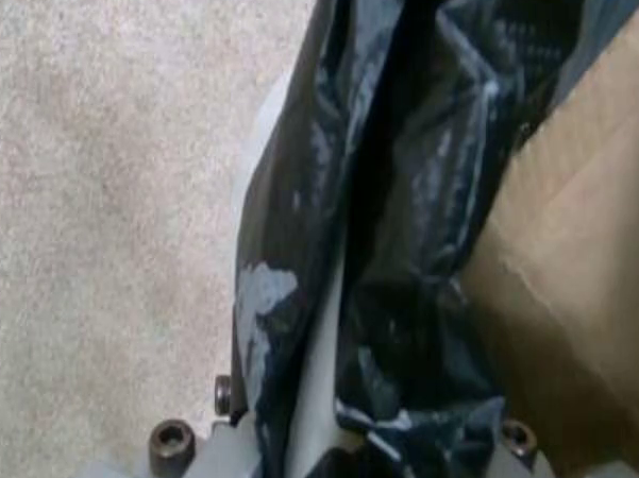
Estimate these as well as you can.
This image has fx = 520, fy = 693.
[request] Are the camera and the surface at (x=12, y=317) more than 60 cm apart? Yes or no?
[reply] no
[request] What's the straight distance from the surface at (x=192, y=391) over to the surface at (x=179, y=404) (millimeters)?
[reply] Close to 19 mm.
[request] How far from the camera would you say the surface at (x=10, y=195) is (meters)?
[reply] About 0.363 m from the camera.
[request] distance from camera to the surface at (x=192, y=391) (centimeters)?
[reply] I'd estimate 47.9 cm.
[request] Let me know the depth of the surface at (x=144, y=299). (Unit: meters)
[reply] Close to 0.446 m.
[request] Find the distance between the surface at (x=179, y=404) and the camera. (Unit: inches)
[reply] About 18.2 in from the camera.
